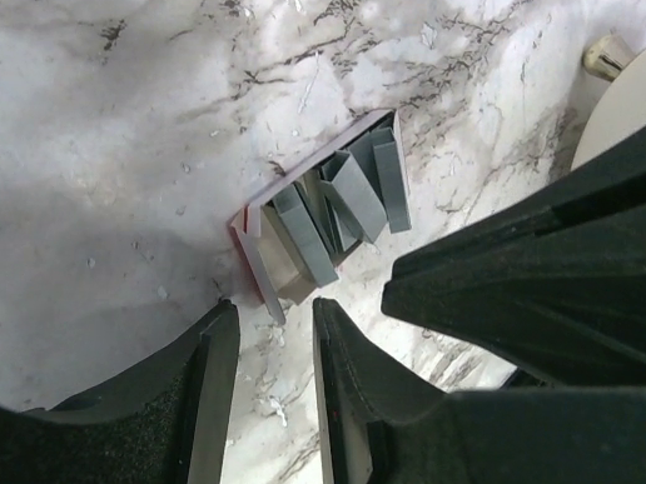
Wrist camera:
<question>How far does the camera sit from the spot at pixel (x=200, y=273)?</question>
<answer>14.5 cm.</answer>
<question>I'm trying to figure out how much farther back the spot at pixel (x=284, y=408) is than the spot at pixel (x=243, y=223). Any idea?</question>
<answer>4.5 cm.</answer>
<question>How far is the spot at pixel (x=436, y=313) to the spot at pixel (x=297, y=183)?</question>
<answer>5.9 cm.</answer>
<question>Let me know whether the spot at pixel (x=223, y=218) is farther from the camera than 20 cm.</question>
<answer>No.</answer>
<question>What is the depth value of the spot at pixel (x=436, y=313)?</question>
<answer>12.9 cm.</answer>
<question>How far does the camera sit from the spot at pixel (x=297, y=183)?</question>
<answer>15.5 cm.</answer>
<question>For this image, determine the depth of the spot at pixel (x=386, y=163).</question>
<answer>17.5 cm.</answer>
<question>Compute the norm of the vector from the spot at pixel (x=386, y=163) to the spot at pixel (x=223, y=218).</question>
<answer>6.4 cm.</answer>
